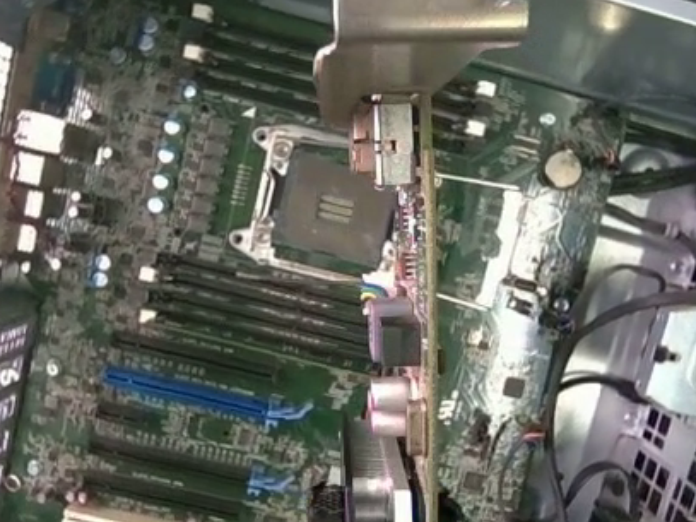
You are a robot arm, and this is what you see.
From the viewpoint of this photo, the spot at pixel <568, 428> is 0.389 metres away.
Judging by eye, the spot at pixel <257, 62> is 0.357 metres from the camera.
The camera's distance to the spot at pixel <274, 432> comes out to 0.369 metres.
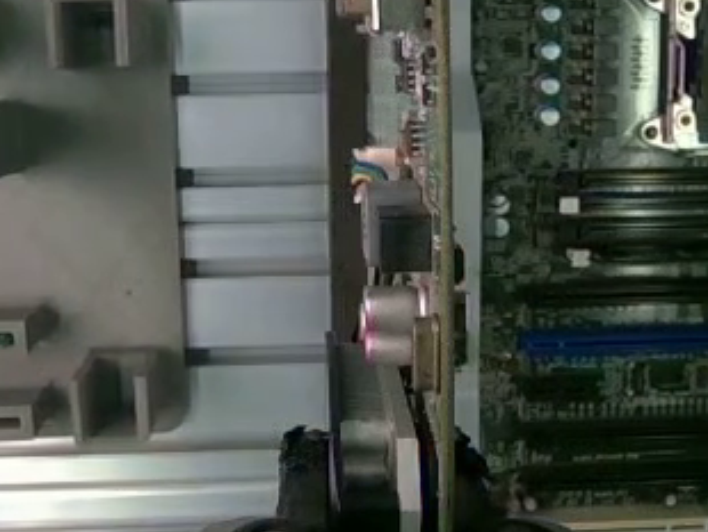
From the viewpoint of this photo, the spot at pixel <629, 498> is 0.404 metres away.
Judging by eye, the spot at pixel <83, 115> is 0.371 metres from the camera.
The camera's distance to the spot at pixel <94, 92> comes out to 0.370 metres.
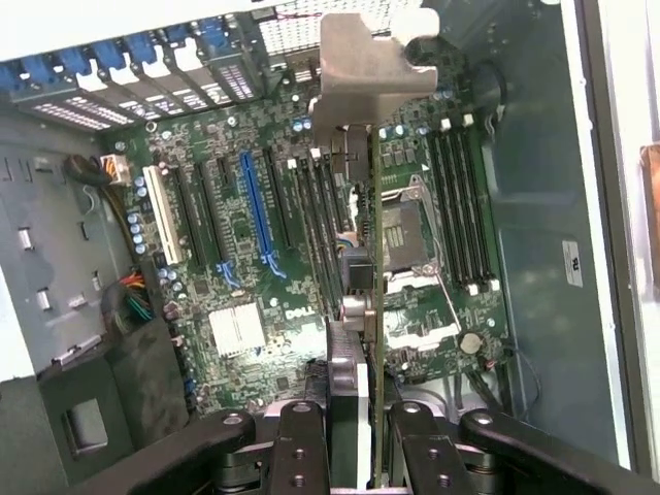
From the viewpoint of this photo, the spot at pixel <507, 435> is 0.092 metres away.
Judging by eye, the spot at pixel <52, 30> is 0.200 metres from the camera.
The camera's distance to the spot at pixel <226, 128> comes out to 0.354 metres.
